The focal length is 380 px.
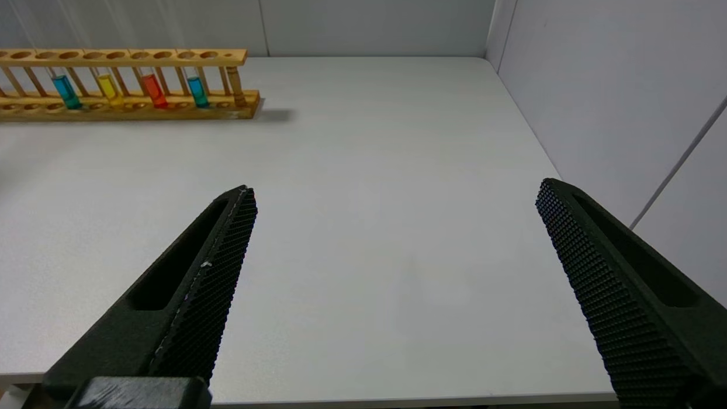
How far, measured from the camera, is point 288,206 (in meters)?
0.412

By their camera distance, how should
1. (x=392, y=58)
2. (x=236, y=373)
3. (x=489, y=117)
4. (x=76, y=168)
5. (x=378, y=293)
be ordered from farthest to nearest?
(x=392, y=58), (x=489, y=117), (x=76, y=168), (x=378, y=293), (x=236, y=373)

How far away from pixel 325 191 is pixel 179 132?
0.244m

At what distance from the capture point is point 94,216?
1.182 ft

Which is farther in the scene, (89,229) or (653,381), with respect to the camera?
(89,229)

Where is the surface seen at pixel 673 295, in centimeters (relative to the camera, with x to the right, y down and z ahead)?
(6.8, 2.0, 8.2)

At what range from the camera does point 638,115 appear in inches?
14.57

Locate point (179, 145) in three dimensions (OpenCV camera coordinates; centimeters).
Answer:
(-24.0, -7.7, 50.0)

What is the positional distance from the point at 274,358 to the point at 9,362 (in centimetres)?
15.4

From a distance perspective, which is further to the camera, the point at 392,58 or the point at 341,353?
the point at 392,58

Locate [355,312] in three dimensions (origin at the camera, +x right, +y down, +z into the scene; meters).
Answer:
(-0.006, 0.086, 0.302)

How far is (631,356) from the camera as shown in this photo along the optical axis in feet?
0.258

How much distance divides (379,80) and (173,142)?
0.374 meters

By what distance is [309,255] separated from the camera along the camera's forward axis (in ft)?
1.153

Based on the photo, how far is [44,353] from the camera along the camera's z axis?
23.4 cm

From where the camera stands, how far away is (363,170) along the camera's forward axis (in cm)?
47.9

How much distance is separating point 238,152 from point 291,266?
0.225 metres

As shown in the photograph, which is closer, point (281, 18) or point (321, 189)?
point (321, 189)

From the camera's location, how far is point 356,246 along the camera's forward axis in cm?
36.9

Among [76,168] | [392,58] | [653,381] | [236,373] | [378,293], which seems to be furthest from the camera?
[392,58]

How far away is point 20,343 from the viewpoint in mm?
238

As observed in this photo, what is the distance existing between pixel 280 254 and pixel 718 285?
355 mm

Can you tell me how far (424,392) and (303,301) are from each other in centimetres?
11.3
